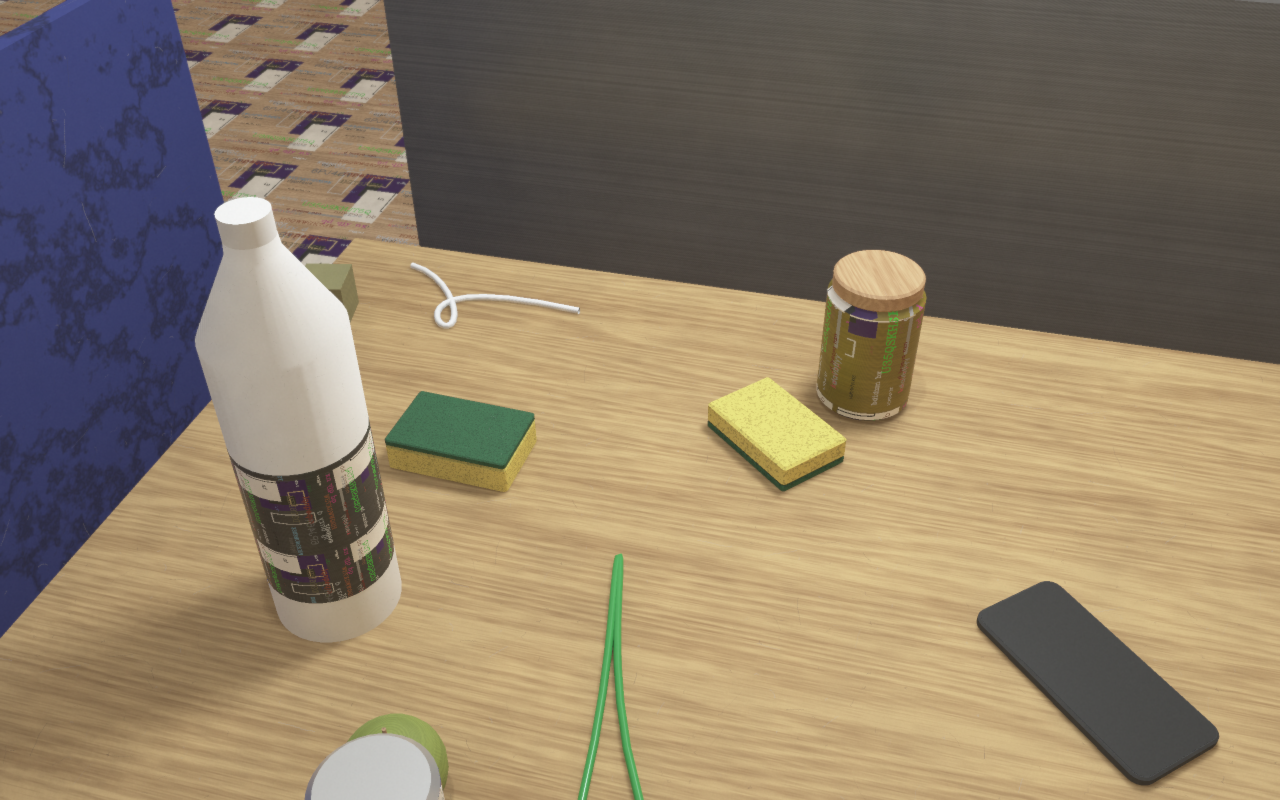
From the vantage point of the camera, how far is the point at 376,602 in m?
0.786

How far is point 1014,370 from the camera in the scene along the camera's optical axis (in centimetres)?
102.2

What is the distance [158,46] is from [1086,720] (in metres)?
0.992

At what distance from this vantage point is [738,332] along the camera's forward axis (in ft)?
3.513

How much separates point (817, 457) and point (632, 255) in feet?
1.644

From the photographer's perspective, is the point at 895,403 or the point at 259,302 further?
the point at 895,403

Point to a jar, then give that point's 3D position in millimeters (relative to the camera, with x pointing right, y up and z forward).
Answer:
(871, 334), at (183, 52, 907)

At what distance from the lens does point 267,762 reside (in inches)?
28.08

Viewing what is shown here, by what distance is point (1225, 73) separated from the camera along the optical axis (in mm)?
1043

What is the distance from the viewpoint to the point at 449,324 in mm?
1074

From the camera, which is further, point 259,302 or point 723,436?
point 723,436

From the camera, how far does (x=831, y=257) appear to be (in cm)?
126.4

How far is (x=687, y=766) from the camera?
0.709 meters

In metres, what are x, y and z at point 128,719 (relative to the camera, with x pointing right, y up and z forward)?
(-0.330, -0.206, 0.739)

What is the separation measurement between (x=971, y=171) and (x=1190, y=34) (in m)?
0.228

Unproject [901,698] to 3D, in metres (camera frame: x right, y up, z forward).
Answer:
(0.171, -0.195, 0.748)

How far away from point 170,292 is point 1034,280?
902 millimetres

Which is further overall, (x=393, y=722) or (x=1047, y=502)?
(x=1047, y=502)
